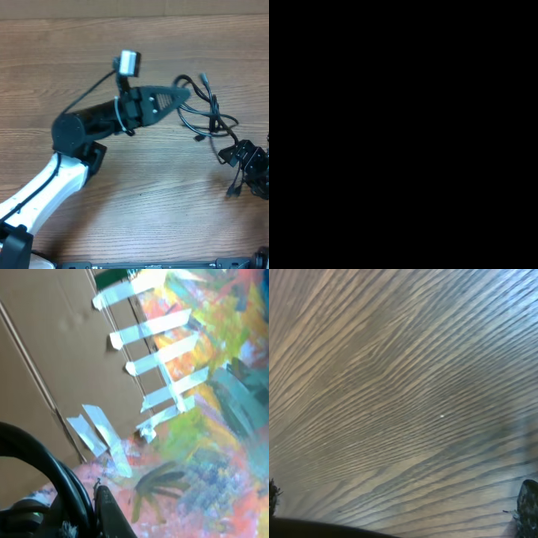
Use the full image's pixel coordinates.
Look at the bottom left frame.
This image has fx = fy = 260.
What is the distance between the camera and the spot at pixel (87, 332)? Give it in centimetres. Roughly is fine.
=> 83 centimetres.
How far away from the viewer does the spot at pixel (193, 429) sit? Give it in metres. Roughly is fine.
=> 1.07 metres.
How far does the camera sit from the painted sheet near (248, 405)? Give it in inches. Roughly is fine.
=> 46 inches.
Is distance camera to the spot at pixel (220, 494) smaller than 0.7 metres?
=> No.
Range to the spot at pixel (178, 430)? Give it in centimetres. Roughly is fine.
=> 104 centimetres.
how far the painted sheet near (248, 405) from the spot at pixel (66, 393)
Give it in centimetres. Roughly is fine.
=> 77 centimetres.
